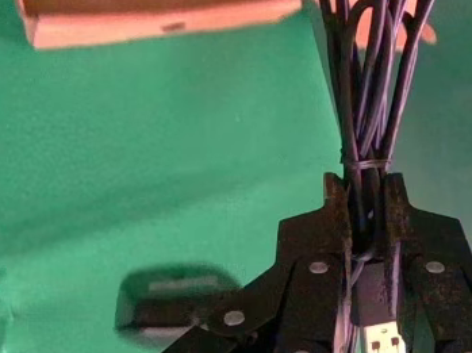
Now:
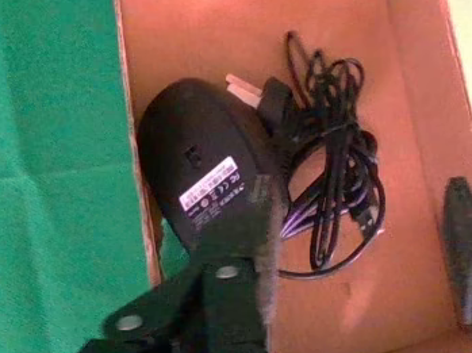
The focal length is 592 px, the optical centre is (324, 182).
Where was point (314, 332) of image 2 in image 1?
out of view
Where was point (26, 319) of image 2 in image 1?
out of view
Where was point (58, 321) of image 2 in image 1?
out of view
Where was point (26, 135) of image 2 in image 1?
out of view
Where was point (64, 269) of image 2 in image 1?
out of view
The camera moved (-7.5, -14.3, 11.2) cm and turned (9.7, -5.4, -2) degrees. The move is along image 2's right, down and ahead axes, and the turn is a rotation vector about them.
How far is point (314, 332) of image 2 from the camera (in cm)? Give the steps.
In image 1: out of view, so can't triangulate
Estimated depth ~ 32.3 cm
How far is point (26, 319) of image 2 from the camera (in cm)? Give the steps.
In image 1: out of view, so can't triangulate
Estimated depth ~ 27.4 cm
